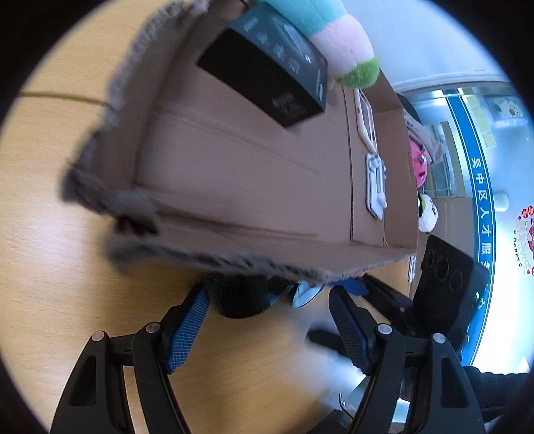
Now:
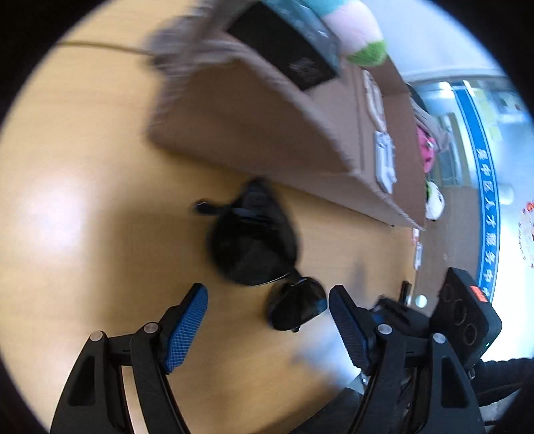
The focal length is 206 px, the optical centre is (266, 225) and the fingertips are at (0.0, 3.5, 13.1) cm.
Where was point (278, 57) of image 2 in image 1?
[255, 91]
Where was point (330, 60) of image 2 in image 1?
[316, 92]
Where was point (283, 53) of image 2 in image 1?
[262, 88]
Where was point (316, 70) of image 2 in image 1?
[300, 106]
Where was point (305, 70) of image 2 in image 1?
[287, 107]
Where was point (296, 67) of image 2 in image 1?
[276, 104]
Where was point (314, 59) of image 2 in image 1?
[298, 95]
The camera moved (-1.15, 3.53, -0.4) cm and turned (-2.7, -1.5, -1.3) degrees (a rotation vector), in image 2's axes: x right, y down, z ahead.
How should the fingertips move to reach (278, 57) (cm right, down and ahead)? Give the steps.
In image 1: (255, 91)
Lens distortion: too large to triangulate
Depth by eye ≈ 12.6 cm
Right of the camera ≈ 1.0 cm
Down from the camera ≈ -13.8 cm
From the fingertips = (right, down, depth) - fingertips = (1.0, -13.8, 12.6) - (0.0, 3.5, 13.1) = (1.0, -17.3, -0.5) cm
Between the fingers? no
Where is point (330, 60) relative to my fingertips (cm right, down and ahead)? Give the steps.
In image 1: (316, 92)
Lens distortion: too large to triangulate
Depth by eye ≈ 11.9 cm
Right of the camera ≈ 5.1 cm
Down from the camera ≈ -13.3 cm
From the fingertips = (right, down, depth) - fingertips = (5.1, -13.3, 11.9) - (0.0, 3.5, 13.1) = (5.1, -16.8, -1.2) cm
Between the fingers? no
